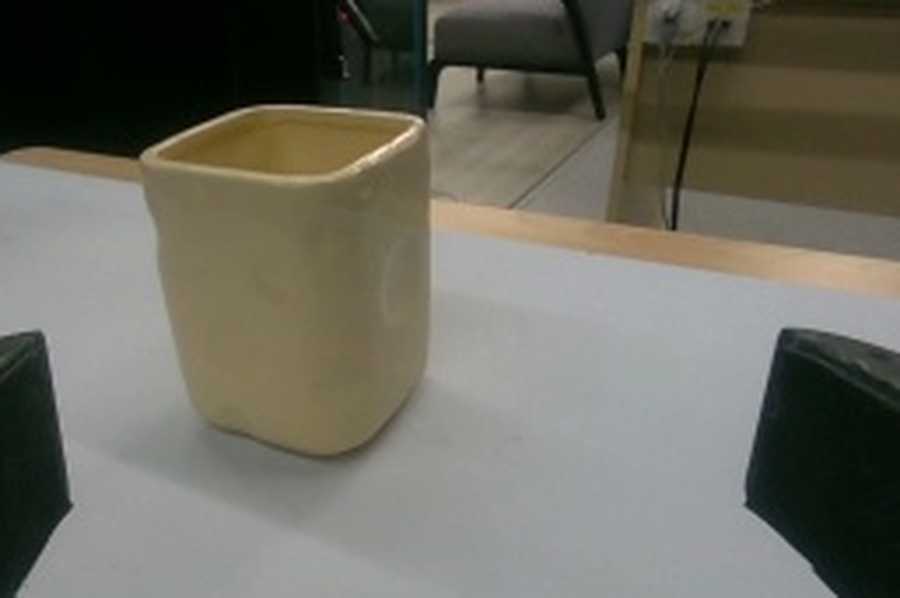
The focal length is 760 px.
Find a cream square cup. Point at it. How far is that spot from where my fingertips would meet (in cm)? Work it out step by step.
Where the fingertips would meet: pixel (412, 428), depth ≈ 11.2 cm
Cream square cup: pixel (288, 183), depth ≈ 22.8 cm
Forward = object depth - fingertip depth = 22.8 - 11.2 = 11.6 cm
Right of the fingertips ≈ -2.8 cm
Down from the fingertips ≈ -6.7 cm
Total distance = sqrt(forward^2 + right^2 + down^2) = sqrt(11.6^2 + (-2.8)^2 + (-6.7)^2) = 13.7 cm
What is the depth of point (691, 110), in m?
1.433
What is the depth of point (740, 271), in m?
0.452
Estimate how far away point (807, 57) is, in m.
1.311
